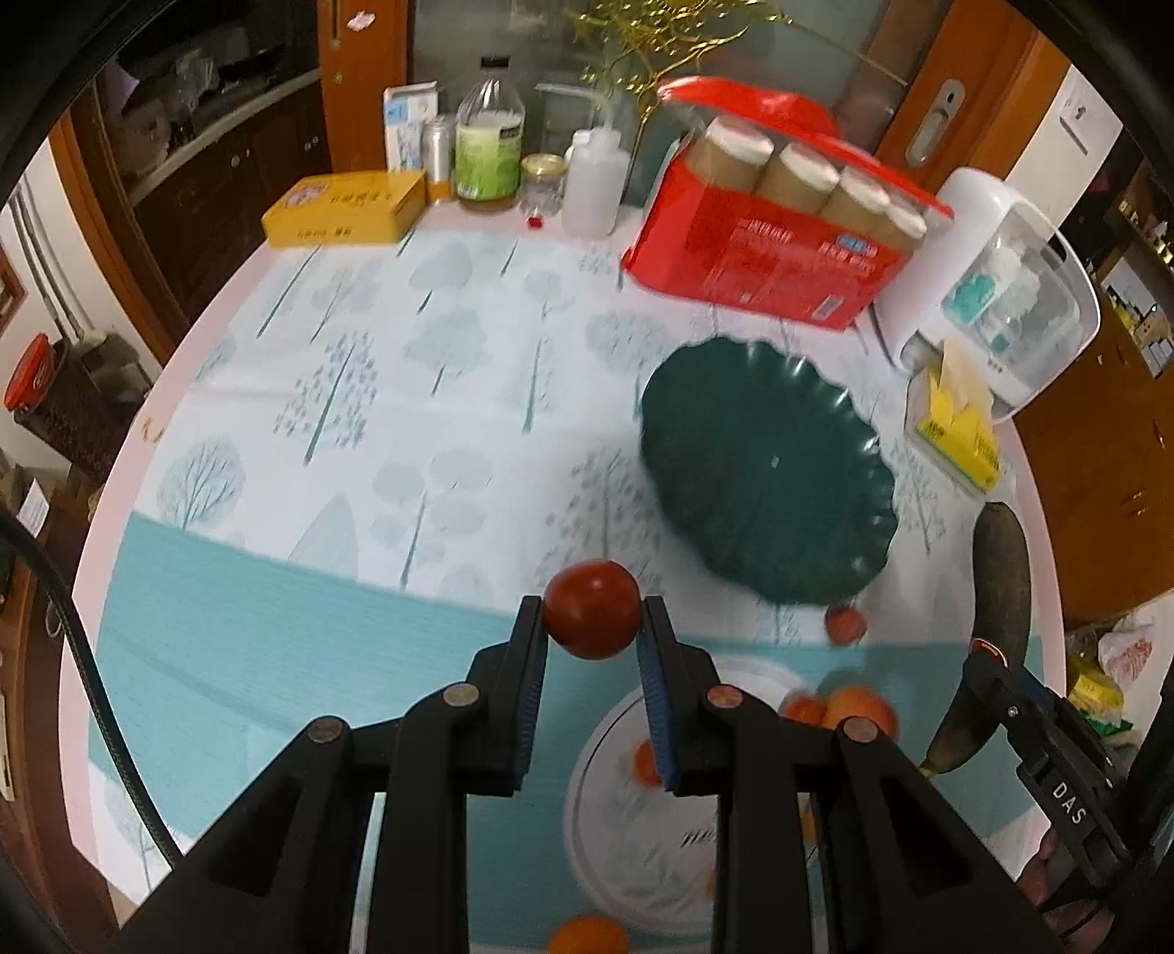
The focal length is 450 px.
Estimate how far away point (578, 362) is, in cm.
35.9
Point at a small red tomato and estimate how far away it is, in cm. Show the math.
Location: (588, 601)
Opposite edges: (592, 561), (592, 659)
Apparent size = 659 − 561 = 98 px
Physical size ≈ 2.6 cm
Distance from the camera = focal length × physical size / apparent size = 450 × 2.6 / 98 = 11.9 cm
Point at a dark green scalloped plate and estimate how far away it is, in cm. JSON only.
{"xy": [760, 455], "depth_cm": 34.2}
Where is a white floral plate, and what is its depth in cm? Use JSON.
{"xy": [637, 842], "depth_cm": 21.6}
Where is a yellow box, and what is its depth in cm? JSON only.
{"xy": [344, 207], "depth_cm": 35.5}
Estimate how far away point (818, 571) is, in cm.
30.2
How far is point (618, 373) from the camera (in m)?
0.361
